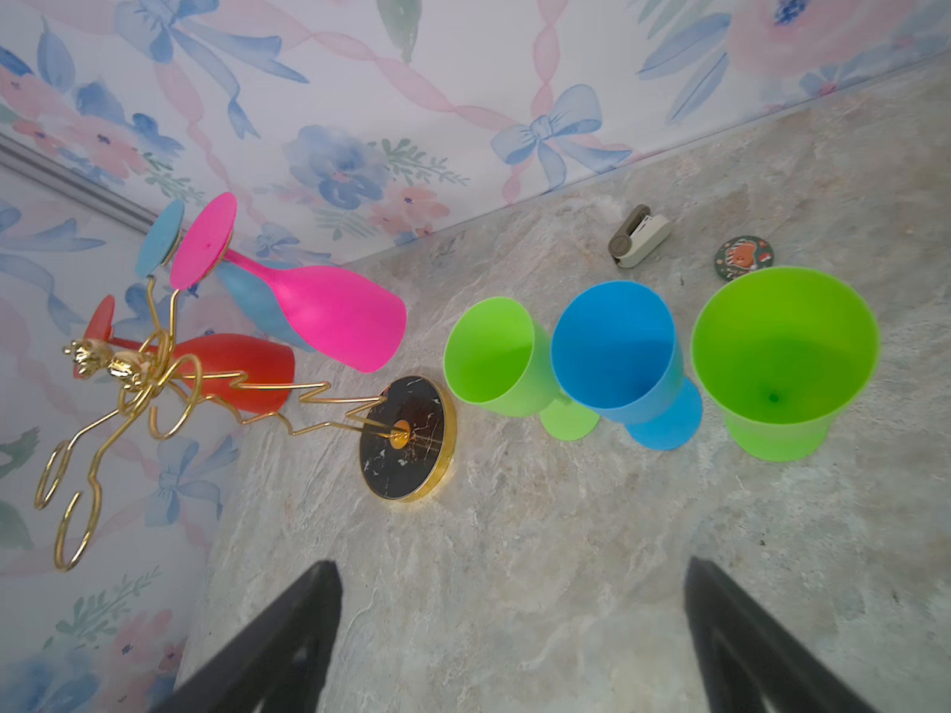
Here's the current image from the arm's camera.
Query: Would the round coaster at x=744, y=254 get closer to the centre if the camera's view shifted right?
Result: yes
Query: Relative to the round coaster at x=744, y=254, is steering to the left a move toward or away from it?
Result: away from
